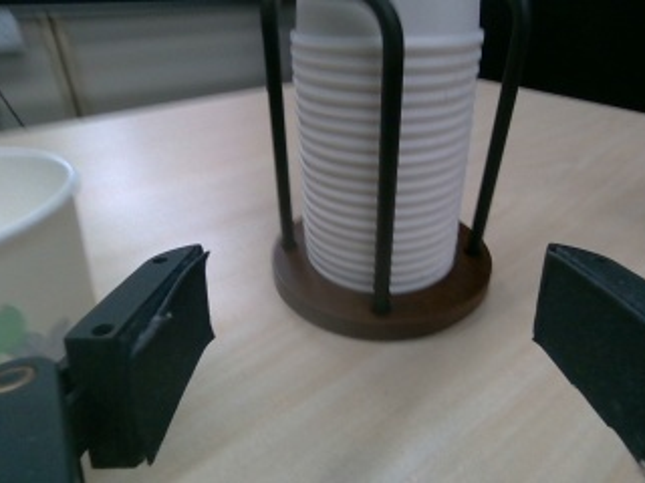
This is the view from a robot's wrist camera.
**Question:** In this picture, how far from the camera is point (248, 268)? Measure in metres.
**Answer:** 0.225 m

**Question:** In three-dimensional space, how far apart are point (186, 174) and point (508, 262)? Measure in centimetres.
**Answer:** 23.2 cm

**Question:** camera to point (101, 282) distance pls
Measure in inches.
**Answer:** 8.5 in

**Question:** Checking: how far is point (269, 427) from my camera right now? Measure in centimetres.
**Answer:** 14.8 cm

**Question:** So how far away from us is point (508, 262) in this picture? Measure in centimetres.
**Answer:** 22.9 cm

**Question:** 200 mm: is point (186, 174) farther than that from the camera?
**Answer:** yes

